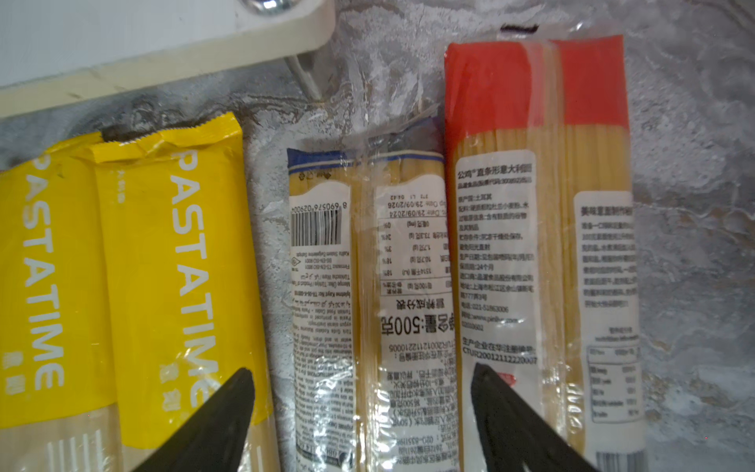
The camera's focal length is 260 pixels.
The lateral offset of the red-ended bag at pixel (536,204) from the gripper fingertips is 8cm right.
Along where the gripper points, the separation between its tips and the dark-blue-ended bag at pixel (368,266) is 5cm.
For the fingertips to be even with the red-ended bag at pixel (536,204), the arm must advance 5cm.
Viewed through the wrist-mounted camera, the red-ended bag at pixel (536,204) is displaced vertically from the gripper's boresight by 4cm up.
In the wrist camera frame, the gripper points at the dark-blue-ended bag at pixel (368,266) by going up.
